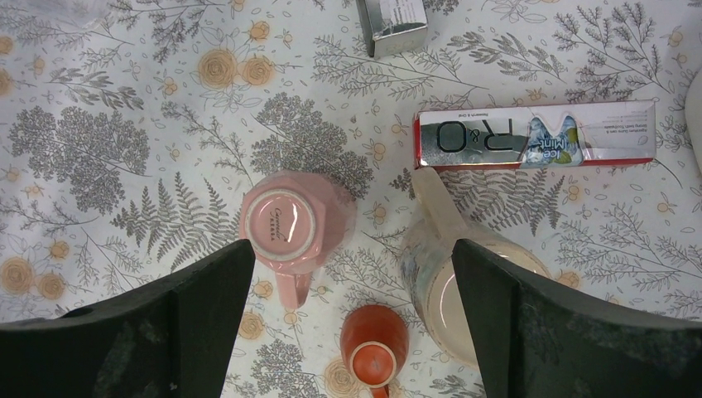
Which is the shorter reach from the fingertips, the toothpaste box seen at x=584, y=134 or the orange mug seen at x=373, y=329? Tell me briefly. I'd say the orange mug.
what sideways move puts the gripper in line with the pink mug seen at x=298, y=209? Tell me briefly. That's 36 millimeters to the left.
Can you tell how far the pink mug seen at x=298, y=209 is from the camera? Tell me briefly. Its depth is about 235 millimeters.
